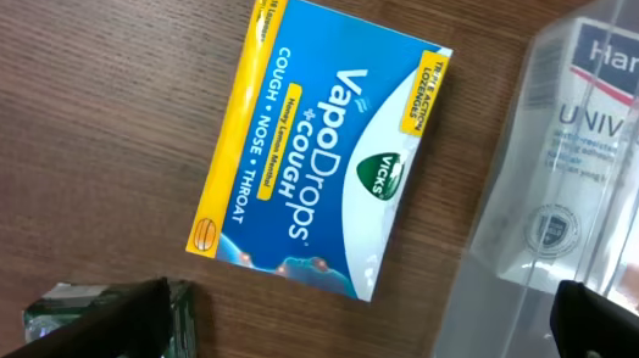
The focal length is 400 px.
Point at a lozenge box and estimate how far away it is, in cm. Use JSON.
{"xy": [337, 82], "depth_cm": 15.4}
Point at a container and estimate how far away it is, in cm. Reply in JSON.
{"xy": [556, 228], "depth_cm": 15.3}
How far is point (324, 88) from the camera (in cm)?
15.4
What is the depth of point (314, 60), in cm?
15.3
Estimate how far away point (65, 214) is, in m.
0.183
